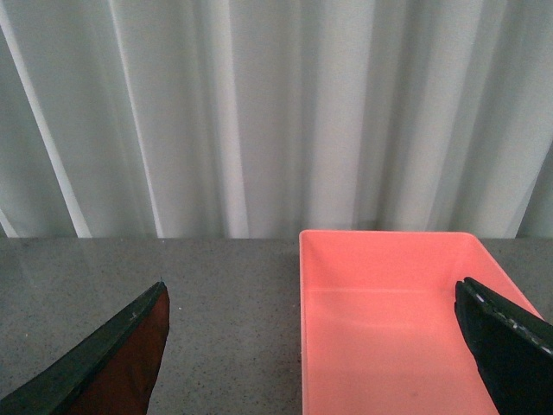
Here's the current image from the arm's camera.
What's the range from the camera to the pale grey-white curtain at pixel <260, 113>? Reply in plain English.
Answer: Measured from the camera, the pale grey-white curtain at pixel <260, 113> is 564mm away.
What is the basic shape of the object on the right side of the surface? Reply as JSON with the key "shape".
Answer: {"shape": "rectangular"}
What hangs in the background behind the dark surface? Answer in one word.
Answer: Curtain
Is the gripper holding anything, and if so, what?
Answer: No, there is nothing between the gripper's fingers.
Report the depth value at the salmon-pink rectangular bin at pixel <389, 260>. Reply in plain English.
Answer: Relative to the camera, the salmon-pink rectangular bin at pixel <389, 260> sits at a depth of 514mm.
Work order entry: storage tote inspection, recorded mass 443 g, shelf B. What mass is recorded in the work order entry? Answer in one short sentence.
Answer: The recorded mass is 443 g.
